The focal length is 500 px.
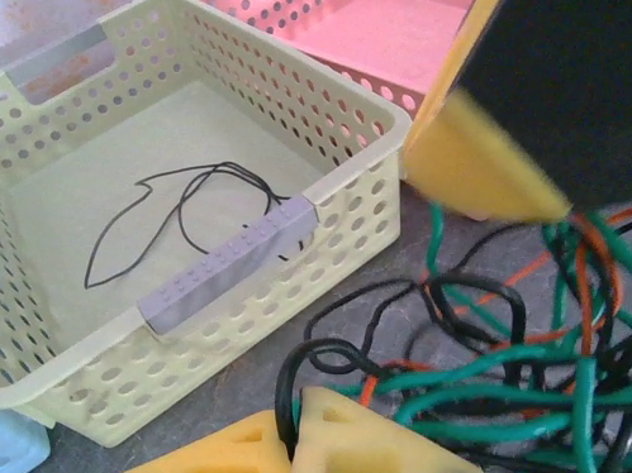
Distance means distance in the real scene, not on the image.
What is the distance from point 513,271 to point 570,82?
7.63 inches

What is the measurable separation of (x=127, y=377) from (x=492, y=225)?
20.6cm

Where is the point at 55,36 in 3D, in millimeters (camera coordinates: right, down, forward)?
(-235, -181, 433)

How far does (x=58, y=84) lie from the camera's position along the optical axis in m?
0.407

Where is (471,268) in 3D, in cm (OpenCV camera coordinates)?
(8.2, 1.7, 26.9)

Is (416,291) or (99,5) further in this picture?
(99,5)

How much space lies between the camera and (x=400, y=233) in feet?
0.962

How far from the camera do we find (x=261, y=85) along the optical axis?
0.341 m

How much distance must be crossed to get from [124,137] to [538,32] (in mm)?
385

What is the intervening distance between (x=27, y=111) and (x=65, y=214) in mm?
93

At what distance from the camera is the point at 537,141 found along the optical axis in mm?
92

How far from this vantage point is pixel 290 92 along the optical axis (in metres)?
0.316

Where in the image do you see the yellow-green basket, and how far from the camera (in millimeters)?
(356,219), 246 millimeters

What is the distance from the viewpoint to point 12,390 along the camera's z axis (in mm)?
171

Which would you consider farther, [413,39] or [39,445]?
[413,39]

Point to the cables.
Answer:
[521, 364]

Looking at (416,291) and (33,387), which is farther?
(416,291)

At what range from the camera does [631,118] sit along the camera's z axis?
85mm

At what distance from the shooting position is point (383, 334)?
0.253 metres
